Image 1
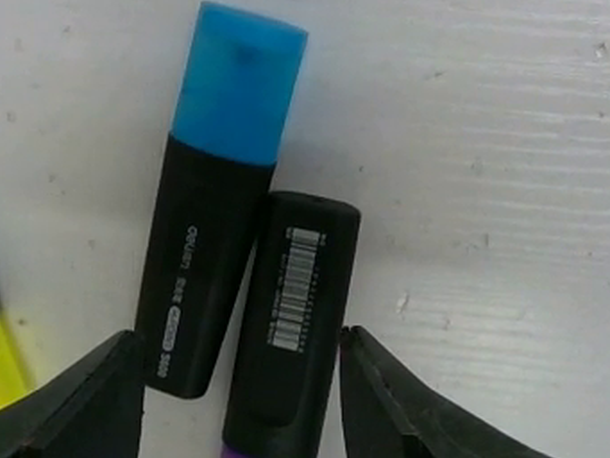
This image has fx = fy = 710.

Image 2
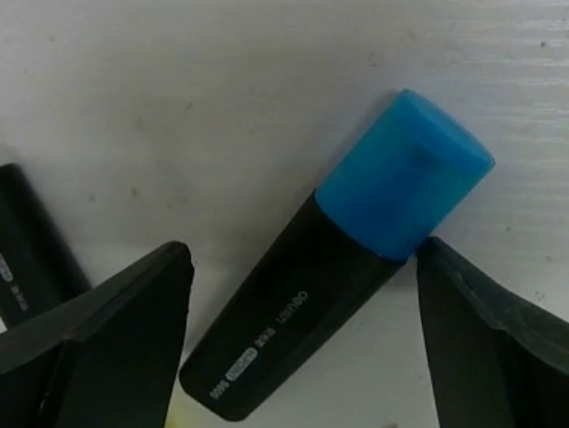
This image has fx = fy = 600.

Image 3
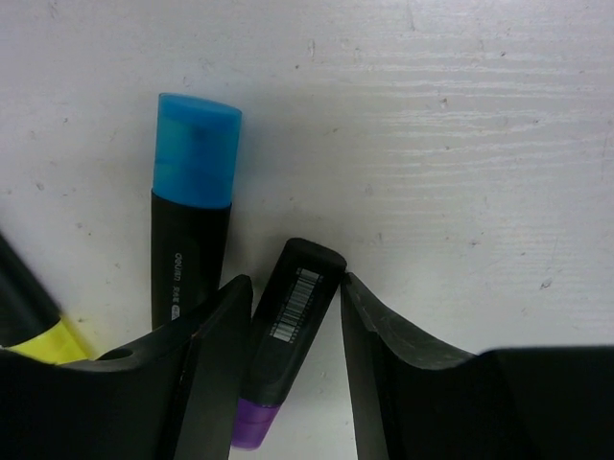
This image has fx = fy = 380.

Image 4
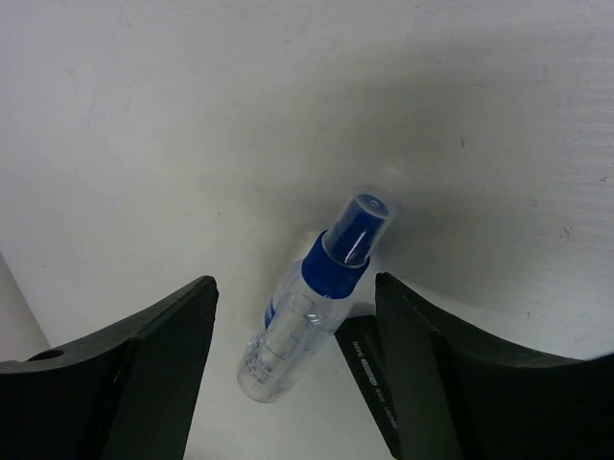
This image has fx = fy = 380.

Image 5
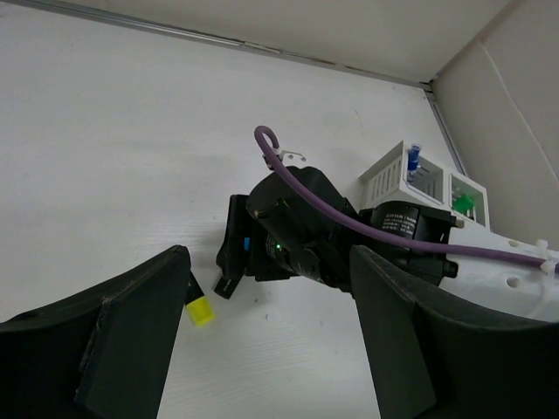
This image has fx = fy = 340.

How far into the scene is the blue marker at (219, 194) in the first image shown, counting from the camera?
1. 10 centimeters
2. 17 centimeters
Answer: 2
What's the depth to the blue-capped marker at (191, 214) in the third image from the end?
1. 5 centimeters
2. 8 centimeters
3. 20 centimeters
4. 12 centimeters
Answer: 4
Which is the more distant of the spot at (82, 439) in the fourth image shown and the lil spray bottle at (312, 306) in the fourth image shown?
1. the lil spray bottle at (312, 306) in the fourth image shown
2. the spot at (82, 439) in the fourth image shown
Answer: 1
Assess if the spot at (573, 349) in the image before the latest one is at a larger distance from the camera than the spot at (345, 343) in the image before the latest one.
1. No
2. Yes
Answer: 1
